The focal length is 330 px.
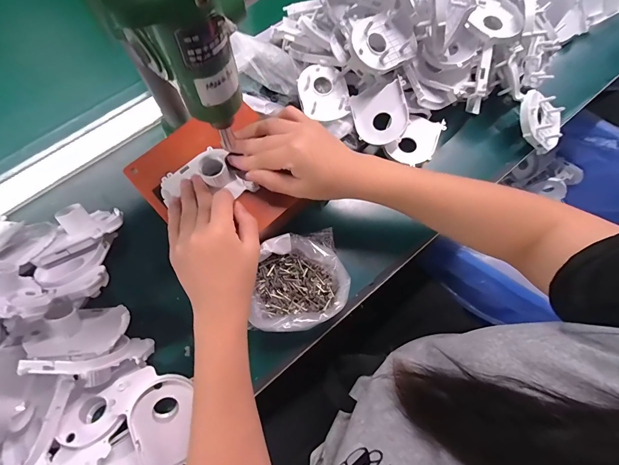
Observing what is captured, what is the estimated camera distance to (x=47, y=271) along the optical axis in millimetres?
338

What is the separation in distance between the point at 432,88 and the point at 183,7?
1.143 feet

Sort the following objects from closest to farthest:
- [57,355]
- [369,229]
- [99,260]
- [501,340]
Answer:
1. [501,340]
2. [57,355]
3. [99,260]
4. [369,229]

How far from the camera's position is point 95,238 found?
342 millimetres

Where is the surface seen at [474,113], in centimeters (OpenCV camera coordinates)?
(22.8, -16.4, 45.7)

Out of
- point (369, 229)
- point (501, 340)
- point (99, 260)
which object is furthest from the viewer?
point (369, 229)

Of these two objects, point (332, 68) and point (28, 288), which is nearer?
point (28, 288)

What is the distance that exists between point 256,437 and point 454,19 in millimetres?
490

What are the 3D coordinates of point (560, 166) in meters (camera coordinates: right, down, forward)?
(0.561, -0.147, 0.738)

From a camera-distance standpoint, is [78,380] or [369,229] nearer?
[78,380]

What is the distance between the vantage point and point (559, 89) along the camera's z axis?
52.8cm

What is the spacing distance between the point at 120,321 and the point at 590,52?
2.503ft

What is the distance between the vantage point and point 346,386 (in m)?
0.45

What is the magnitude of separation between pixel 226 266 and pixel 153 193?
0.13 meters

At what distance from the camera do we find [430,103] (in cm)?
42.0

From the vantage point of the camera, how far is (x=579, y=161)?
2.326 feet

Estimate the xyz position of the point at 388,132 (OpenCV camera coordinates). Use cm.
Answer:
(9.9, -12.5, 41.2)

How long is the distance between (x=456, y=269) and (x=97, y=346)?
0.56 metres

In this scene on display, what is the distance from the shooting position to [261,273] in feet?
1.18

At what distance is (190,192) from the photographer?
0.33 m

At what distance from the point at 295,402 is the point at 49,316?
51.4 centimetres

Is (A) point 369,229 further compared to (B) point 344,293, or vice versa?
(A) point 369,229

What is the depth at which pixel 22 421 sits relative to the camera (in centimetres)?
29.9
